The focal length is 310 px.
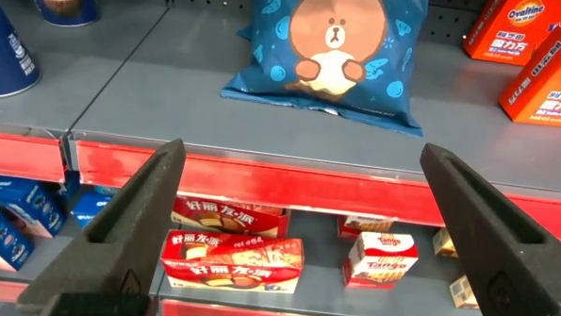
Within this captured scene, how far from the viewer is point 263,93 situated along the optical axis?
313 millimetres

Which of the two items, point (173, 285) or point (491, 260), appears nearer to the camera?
point (491, 260)

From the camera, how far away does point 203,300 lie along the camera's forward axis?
56.0 centimetres

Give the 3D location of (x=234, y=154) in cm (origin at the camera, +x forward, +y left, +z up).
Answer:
(27.2, 4.0, 0.3)

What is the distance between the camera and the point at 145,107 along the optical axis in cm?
30.0

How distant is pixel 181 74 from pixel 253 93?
0.289 feet

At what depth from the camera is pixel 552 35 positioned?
12.13 inches

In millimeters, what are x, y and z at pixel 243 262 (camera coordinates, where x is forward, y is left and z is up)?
(508, 59, -170)

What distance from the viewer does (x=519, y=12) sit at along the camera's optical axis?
40.3 centimetres

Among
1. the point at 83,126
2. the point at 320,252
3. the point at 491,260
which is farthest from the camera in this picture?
the point at 320,252

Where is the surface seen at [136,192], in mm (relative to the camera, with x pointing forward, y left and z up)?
(93, 43, -10)

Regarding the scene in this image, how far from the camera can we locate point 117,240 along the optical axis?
0.08 meters

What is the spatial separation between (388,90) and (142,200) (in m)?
0.26

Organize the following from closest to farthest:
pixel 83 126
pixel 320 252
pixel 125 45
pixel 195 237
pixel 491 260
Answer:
pixel 491 260
pixel 83 126
pixel 125 45
pixel 195 237
pixel 320 252

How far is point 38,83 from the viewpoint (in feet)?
1.01

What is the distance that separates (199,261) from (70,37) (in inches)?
14.08

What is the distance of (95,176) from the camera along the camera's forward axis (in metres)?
0.28

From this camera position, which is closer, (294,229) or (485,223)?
(485,223)

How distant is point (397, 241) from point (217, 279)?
320 millimetres

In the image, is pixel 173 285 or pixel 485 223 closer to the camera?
pixel 485 223

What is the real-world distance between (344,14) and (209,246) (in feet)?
1.33

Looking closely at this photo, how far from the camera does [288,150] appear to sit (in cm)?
28.0

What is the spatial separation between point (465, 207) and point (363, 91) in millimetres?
212
